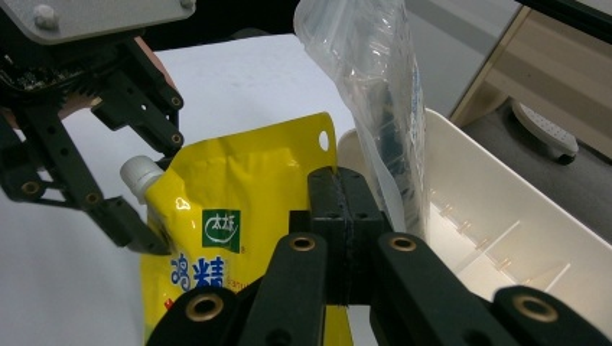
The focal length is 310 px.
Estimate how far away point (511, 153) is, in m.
1.52
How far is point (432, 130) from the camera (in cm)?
33.7
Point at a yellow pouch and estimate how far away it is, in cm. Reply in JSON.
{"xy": [228, 191], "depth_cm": 15.6}
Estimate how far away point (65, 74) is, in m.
0.14
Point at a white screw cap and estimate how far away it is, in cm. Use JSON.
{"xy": [140, 170], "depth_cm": 16.9}
